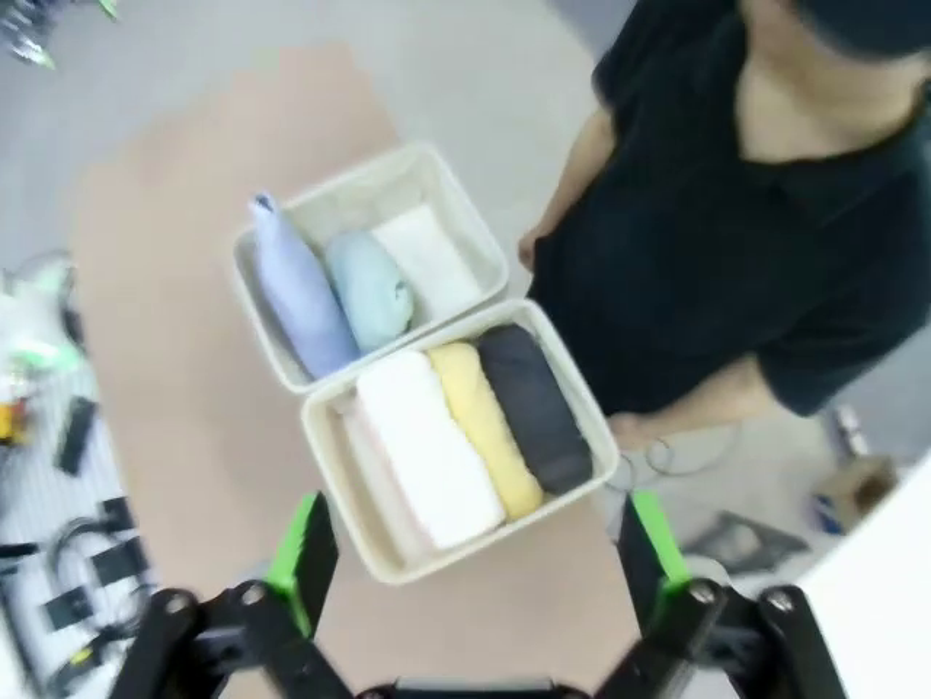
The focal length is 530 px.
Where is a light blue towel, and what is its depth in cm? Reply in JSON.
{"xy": [293, 277], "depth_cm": 58.0}
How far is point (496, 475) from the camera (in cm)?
57.5
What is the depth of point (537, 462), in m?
0.592
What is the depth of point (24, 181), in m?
1.742
